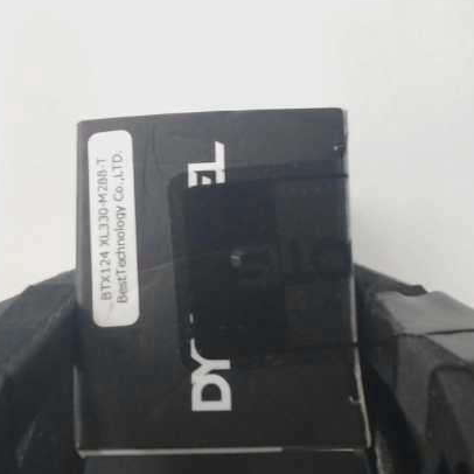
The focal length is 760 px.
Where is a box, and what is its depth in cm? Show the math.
Position in the image: (216, 297)
Opposite edges: (210, 112), (222, 450)
Apparent size = √((222 − 210)² + (450 − 112)²) = 338 px
Physical size ≈ 5.7 cm
Distance = focal length × physical size ÷ apparent size = 760 × 5.7 ÷ 338 = 12.8 cm
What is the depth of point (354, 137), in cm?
18.8
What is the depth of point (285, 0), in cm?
19.8
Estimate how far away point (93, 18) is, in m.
0.20
